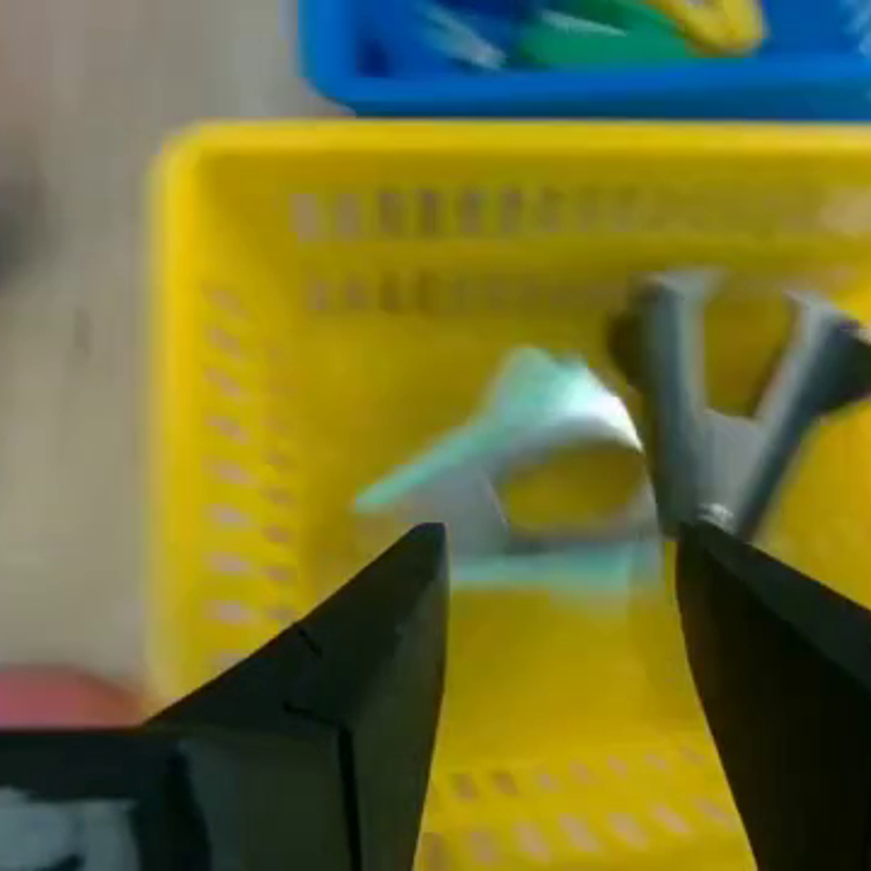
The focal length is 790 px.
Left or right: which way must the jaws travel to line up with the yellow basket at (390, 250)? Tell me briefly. Looks like left.
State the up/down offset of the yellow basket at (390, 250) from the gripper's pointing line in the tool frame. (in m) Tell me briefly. Approximately 0.037 metres up.
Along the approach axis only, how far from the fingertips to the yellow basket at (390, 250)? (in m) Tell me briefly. Around 0.048 metres forward.
